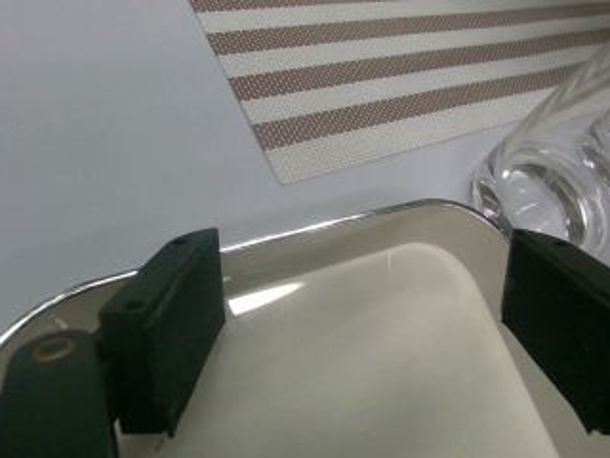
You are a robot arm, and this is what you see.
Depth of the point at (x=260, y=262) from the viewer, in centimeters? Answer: ~10.8 centimeters
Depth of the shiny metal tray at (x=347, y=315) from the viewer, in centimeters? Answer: ~13.2 centimeters
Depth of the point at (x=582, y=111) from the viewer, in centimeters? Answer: ~13.8 centimeters
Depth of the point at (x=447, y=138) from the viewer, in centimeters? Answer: ~18.0 centimeters
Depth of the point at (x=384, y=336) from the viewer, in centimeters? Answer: ~13.2 centimeters
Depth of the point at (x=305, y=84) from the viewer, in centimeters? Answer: ~16.8 centimeters
